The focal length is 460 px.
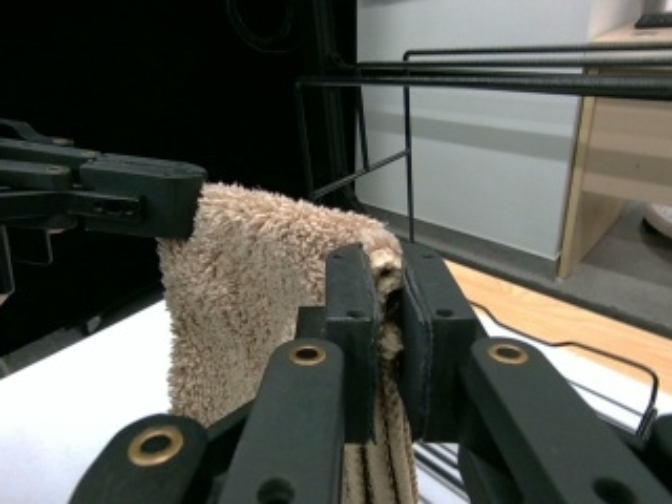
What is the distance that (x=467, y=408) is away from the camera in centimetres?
7.4

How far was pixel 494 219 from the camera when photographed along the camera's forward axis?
1570 millimetres

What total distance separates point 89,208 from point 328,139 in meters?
1.420

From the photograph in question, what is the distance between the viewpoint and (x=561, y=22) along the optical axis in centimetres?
117.0

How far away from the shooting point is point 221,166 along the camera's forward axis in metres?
1.518

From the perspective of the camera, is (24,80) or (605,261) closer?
(24,80)

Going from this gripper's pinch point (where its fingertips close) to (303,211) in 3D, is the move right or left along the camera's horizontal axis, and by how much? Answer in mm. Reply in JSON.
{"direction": "left", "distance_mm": 20}

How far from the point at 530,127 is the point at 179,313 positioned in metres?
1.404

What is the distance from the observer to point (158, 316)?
52.7 cm

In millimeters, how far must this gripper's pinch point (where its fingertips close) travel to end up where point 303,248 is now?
27

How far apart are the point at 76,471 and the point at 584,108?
137.8cm

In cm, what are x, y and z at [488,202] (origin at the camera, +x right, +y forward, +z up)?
(52.3, 156.2, 16.9)

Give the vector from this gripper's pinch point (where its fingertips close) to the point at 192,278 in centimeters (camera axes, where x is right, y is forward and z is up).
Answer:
(-6.4, 5.9, -0.3)

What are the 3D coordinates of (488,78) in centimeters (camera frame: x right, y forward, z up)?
(36.3, 108.2, 41.3)

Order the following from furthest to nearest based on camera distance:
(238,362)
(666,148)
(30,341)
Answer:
(30,341)
(666,148)
(238,362)

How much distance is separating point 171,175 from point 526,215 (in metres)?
1.490

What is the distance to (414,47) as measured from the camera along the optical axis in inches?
59.02

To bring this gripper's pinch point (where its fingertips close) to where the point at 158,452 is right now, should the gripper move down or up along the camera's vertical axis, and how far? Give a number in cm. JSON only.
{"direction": "down", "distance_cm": 1.8}

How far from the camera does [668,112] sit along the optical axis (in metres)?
1.135

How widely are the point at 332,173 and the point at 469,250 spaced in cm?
57.1

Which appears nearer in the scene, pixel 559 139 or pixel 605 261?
pixel 559 139

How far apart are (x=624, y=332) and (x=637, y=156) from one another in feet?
3.295

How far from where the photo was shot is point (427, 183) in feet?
5.609

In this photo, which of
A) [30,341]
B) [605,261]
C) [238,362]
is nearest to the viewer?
[238,362]

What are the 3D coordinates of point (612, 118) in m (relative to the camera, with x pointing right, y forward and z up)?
(0.755, 1.234, 0.365)

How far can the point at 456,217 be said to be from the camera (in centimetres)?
167.9

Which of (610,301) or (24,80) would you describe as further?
(610,301)
